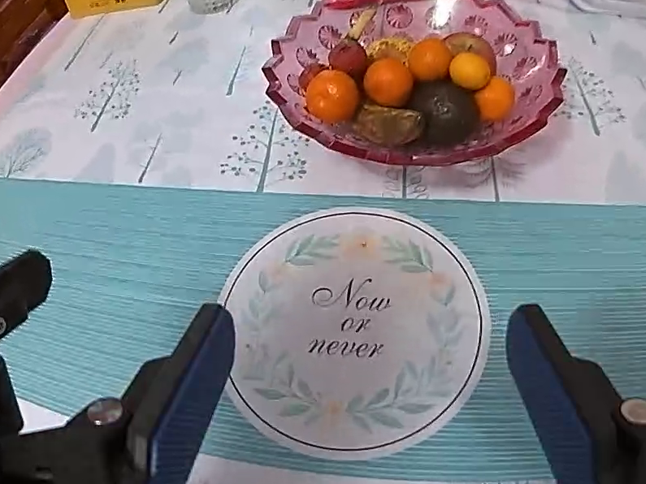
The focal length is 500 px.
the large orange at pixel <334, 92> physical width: 4.7 cm
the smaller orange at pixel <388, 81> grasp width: 4.3 cm
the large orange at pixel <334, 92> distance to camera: 41.4 cm
